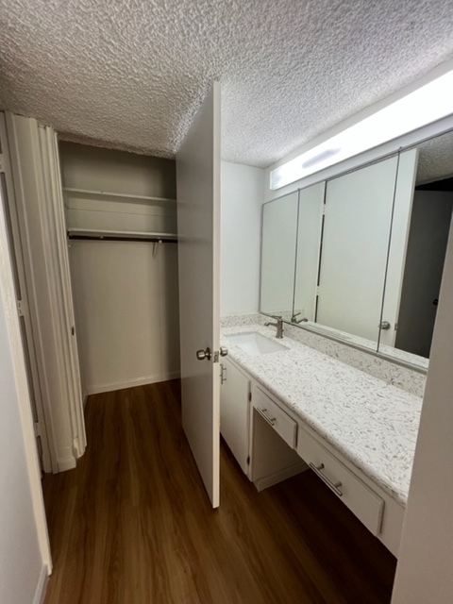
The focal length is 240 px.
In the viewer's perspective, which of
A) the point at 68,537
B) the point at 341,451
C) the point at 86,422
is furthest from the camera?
the point at 86,422

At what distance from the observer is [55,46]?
87 centimetres

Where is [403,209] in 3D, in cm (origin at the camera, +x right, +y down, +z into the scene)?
(88, -46, 118)

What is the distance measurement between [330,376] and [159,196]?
2293mm

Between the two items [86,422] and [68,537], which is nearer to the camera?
[68,537]

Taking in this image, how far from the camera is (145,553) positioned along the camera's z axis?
1.14 meters

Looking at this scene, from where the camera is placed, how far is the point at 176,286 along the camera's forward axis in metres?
2.65

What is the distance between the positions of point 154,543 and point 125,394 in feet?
4.86

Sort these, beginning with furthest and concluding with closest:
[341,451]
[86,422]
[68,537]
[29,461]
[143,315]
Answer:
[143,315]
[86,422]
[68,537]
[29,461]
[341,451]

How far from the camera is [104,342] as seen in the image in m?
2.45

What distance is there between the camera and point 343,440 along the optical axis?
2.71ft

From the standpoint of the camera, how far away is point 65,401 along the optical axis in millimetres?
1587

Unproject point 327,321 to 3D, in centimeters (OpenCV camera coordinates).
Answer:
(70, 14, 167)

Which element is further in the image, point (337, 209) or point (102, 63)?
point (337, 209)

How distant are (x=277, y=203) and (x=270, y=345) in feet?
3.94

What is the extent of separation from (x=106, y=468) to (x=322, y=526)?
1.37m

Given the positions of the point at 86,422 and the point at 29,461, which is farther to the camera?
the point at 86,422

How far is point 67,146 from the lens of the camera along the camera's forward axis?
2.09 metres

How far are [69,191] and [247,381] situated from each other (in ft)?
6.83

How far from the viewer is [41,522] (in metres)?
1.03

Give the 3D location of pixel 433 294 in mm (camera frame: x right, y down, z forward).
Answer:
(934, -32, 1077)

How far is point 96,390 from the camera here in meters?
2.47

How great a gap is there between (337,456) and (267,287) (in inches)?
59.9
